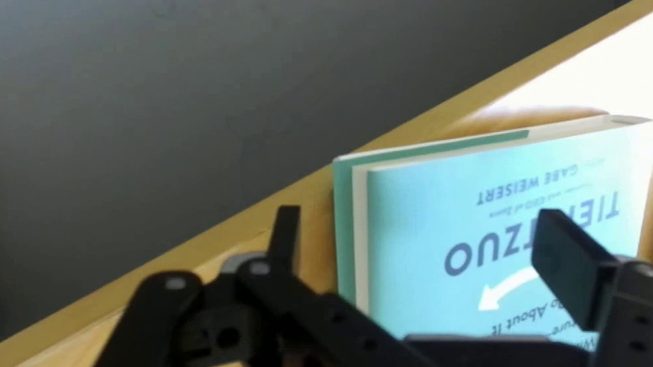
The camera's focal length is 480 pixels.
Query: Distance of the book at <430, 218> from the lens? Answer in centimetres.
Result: Roughly 17.8 centimetres.
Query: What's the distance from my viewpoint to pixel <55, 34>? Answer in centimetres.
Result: Looks like 33.3 centimetres.
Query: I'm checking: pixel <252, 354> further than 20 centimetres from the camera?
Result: No.
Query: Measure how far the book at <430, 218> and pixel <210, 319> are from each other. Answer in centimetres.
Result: The distance is about 9.5 centimetres.
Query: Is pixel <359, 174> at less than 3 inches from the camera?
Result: No.
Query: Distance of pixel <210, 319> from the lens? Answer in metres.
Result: The camera is 0.111 metres from pixel <210, 319>.
